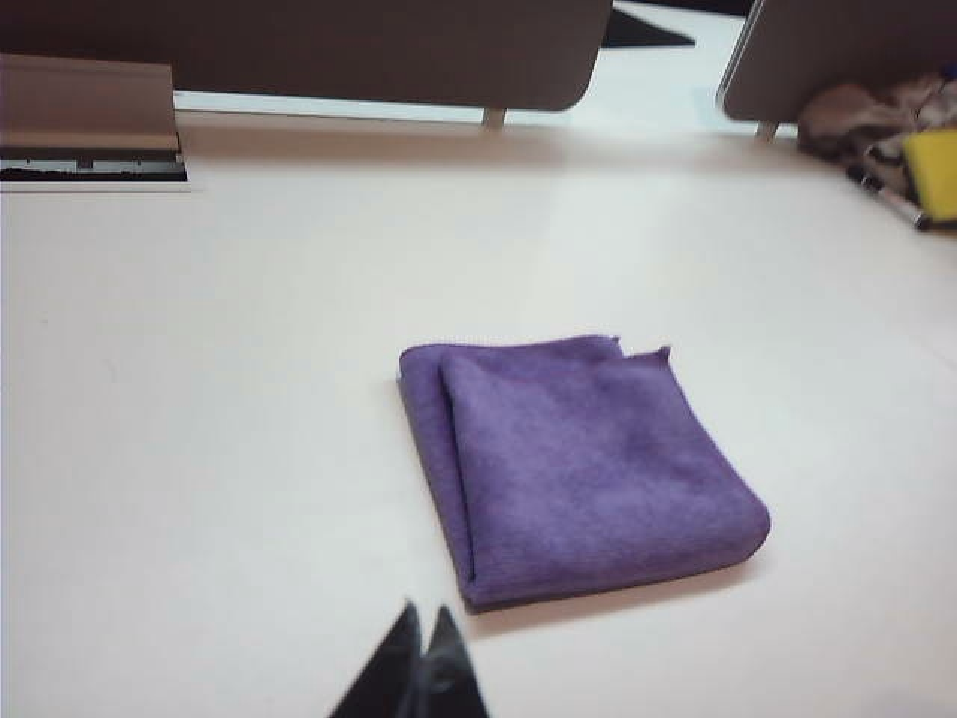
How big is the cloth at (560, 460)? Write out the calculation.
True size ≈ 15.6 cm
Opposite edges: (428, 483), (710, 435)
Apparent size = sqrt((710 - 428)^2 + (483 - 435)^2) = 286 px
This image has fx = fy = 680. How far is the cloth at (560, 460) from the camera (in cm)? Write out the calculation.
Depth = focal length * true size / apparent size = 680 * 15.6 / 286 = 37.1 cm
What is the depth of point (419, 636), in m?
0.272
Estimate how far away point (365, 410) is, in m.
0.365
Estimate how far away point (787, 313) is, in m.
0.543
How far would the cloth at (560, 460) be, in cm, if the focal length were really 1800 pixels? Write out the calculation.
Depth = focal length * true size / apparent size = 1800 * 15.6 / 286 = 98.2 cm
